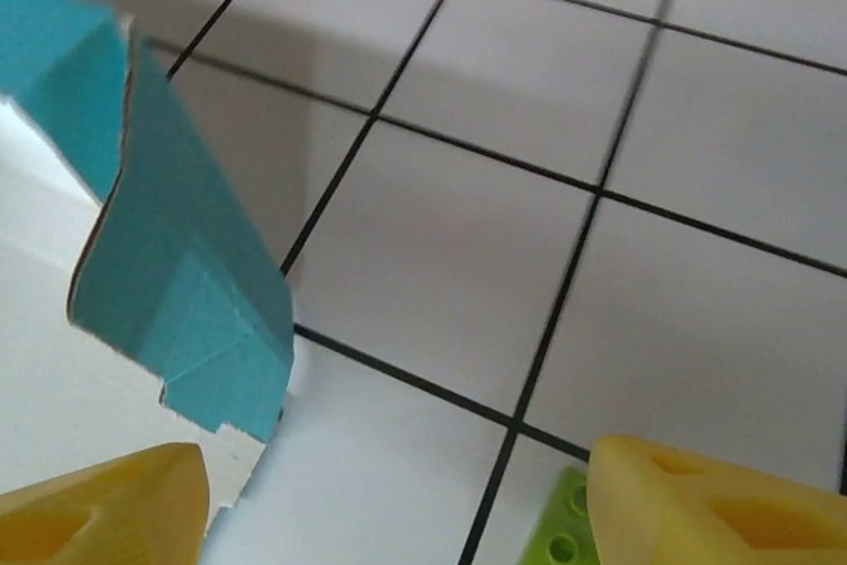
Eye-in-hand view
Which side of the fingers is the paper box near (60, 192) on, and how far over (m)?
0.139 to the left
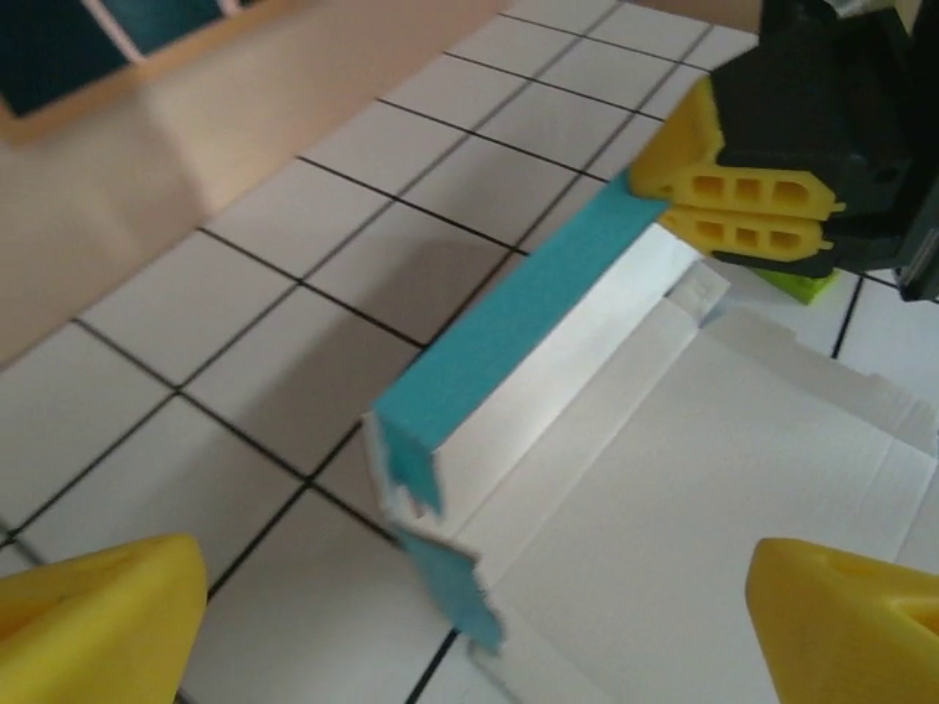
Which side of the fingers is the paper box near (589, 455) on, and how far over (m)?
0.060 to the right
